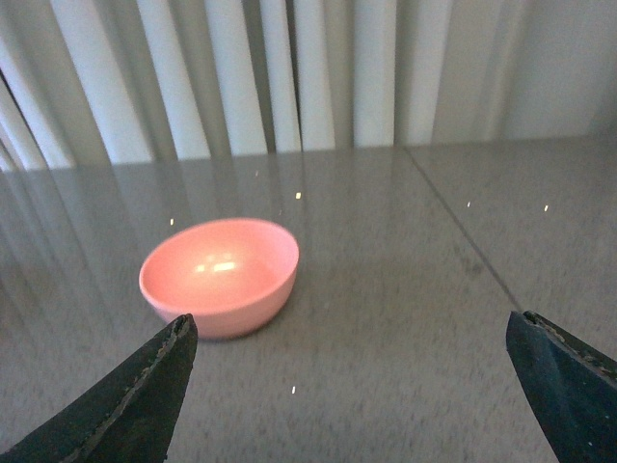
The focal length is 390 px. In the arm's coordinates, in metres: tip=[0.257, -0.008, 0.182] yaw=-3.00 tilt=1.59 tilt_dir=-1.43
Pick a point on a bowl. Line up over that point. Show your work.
Bowl: at (220, 275)
Where the gripper would land: below the image
Error right in the image ≈ -0.108 m
Error up in the image ≈ 0.242 m
Image right, in the arm's axes = (cos(yaw), sin(yaw)) = (cos(-3.00), sin(-3.00)) = (-0.990, -0.141)
Image up, in the arm's axes = (-sin(yaw), cos(yaw)) = (0.141, -0.990)
Move = error right · image right + error up · image up = -0.108 · (-0.990, -0.141) + 0.242 · (0.141, -0.990) = (0.141, -0.224) m
New position = tip + move = (0.257, -0.008) + (0.141, -0.224) = (0.398, -0.232) m
Length of the move = √(0.141² + (-0.224)²) = 0.265 m
Lined up before moving (within 0.02 m)? 0.265 ≥ 0.02, so no
